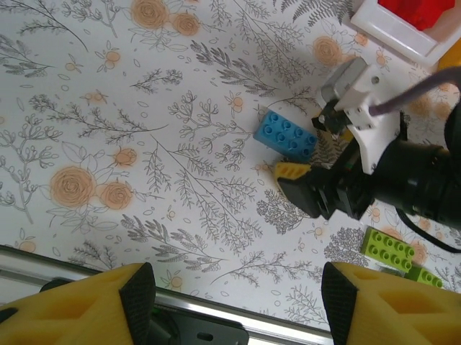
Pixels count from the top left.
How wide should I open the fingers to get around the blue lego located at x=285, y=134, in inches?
Roughly 1.4 inches.

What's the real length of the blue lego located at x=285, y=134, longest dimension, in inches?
It's about 2.6 inches long.

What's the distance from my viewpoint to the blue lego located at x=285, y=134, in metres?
The depth is 0.304 metres.

